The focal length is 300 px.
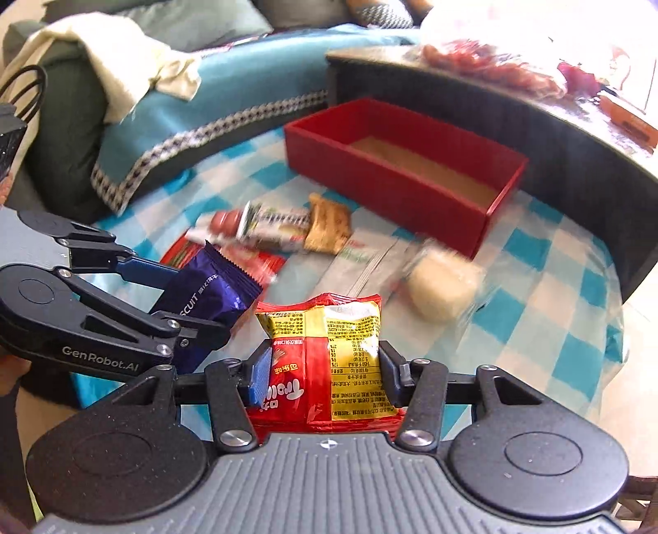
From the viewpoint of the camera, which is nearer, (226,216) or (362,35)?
(226,216)

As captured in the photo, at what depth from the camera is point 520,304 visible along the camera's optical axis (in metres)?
0.26

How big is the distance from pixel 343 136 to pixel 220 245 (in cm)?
27.5

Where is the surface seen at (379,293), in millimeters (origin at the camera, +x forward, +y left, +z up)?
(261, -45, -15)

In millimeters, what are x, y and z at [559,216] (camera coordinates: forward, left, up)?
(338, -329, 84)

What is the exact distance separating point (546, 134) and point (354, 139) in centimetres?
30.6

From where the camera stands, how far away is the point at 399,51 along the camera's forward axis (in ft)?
1.59

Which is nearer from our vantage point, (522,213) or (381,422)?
(381,422)

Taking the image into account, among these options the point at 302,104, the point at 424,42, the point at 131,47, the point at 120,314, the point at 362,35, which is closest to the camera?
the point at 120,314

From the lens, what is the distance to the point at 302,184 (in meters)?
0.40

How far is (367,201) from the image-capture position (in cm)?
35.0

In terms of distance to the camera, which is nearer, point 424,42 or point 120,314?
point 120,314

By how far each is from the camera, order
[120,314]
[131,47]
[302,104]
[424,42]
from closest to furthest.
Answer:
[120,314] → [131,47] → [424,42] → [302,104]

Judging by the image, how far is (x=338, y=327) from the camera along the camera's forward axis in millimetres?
135

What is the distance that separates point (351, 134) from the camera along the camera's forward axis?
467 mm

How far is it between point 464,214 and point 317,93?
1.439ft

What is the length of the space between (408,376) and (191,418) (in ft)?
0.65

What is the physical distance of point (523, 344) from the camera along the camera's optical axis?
233 millimetres

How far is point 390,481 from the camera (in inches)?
1.78

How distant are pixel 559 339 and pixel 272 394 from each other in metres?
0.27

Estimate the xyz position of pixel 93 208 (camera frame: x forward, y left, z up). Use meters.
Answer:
(0.365, 0.361, 0.104)

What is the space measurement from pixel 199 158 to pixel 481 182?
0.43 metres

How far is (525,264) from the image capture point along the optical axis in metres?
0.29
